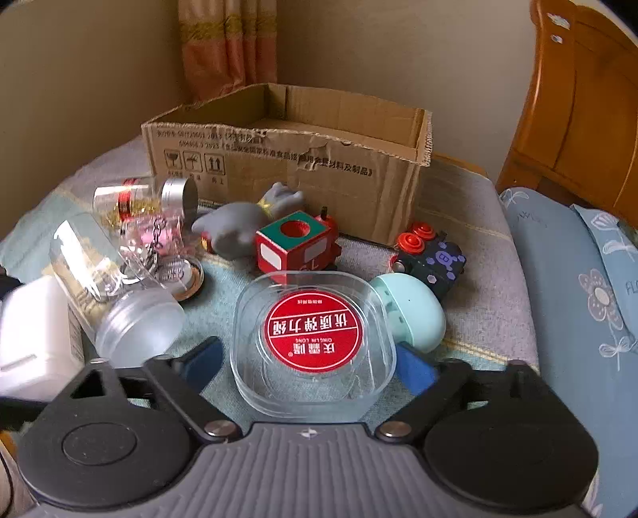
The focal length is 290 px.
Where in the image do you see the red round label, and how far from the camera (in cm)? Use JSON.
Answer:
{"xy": [312, 342], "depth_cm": 12.2}

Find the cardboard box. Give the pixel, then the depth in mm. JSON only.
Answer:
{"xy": [286, 160], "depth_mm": 208}

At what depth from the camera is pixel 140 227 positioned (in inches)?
7.80

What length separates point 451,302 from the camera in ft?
0.661

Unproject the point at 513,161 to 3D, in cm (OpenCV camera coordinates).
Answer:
(52.7, -28.8, 59.1)

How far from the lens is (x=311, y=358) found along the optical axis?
0.386 ft

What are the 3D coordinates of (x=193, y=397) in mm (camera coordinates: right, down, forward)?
(-30, 32, 68)

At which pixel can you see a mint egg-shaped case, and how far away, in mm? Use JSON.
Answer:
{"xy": [414, 314], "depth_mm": 163}

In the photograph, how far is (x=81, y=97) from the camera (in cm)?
39.7

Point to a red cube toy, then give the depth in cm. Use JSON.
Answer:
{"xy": [295, 248], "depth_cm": 15.8}

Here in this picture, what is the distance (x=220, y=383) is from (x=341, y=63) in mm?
948

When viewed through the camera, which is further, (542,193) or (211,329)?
(542,193)

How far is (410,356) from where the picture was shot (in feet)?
0.382

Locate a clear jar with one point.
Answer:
[116, 290]

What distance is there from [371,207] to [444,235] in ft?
0.202

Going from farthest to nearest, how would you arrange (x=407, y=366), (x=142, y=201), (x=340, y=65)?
(x=340, y=65), (x=142, y=201), (x=407, y=366)

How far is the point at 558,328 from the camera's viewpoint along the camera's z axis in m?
0.317

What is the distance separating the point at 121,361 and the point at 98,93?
0.647 metres

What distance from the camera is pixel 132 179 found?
0.722 ft

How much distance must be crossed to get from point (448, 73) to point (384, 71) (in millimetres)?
194

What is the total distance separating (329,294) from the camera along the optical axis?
0.452ft
